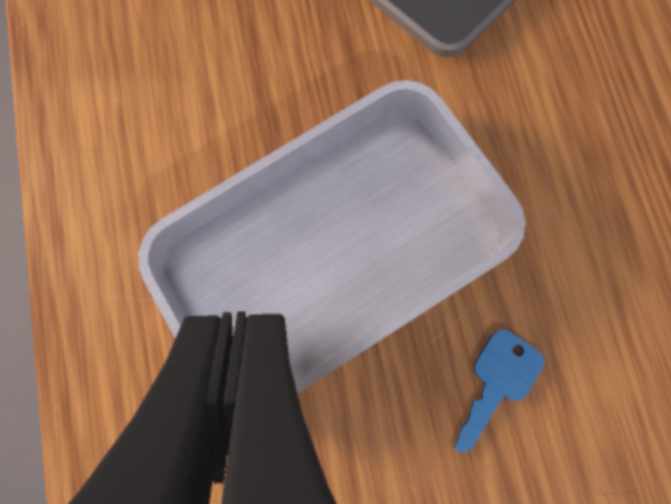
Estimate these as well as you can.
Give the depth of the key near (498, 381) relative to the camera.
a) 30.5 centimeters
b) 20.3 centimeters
b)
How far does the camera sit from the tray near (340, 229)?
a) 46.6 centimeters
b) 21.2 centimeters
b)
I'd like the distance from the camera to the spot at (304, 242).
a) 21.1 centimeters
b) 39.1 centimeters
a)
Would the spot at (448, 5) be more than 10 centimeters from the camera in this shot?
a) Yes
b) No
a)
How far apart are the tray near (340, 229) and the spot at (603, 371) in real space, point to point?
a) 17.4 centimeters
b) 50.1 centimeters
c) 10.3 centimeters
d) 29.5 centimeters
c)
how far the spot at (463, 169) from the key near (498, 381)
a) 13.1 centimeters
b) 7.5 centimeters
b)
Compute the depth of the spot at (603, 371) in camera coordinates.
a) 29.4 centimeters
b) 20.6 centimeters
b)
